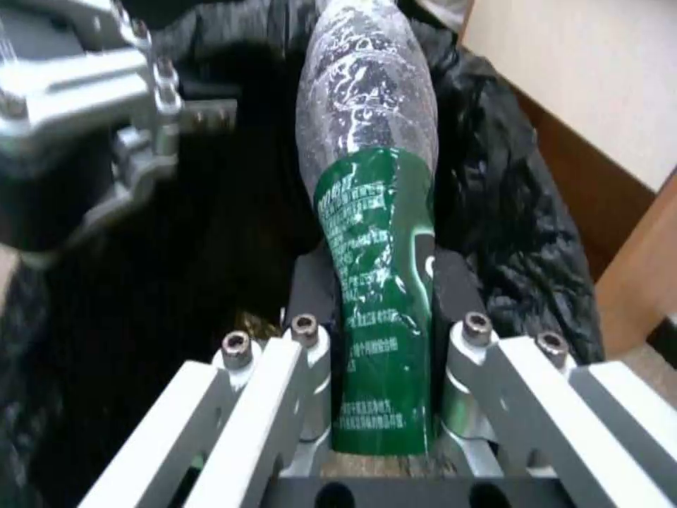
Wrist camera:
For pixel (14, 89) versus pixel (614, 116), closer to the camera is pixel (14, 89).
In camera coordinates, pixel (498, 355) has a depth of 77 mm.
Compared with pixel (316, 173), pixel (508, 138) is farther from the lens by 47 mm.
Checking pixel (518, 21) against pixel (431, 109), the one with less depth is pixel (431, 109).
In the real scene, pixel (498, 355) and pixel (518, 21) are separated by 578 mm, point to point.
